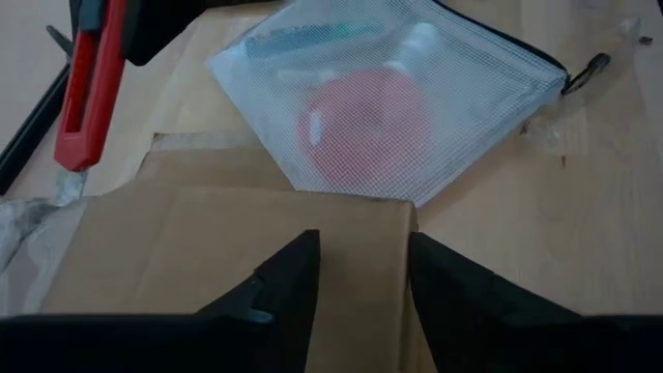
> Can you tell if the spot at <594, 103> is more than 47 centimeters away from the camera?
No
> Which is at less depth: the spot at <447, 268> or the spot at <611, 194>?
spot at <447, 268>
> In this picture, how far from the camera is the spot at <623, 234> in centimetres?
23.7
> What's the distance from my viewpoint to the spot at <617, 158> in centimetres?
26.0
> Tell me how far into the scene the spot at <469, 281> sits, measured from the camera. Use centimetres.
7.2
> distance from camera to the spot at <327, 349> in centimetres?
10.2
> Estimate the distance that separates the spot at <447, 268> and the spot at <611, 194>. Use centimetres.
25.1
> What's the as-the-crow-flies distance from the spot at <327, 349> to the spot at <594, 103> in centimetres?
31.4
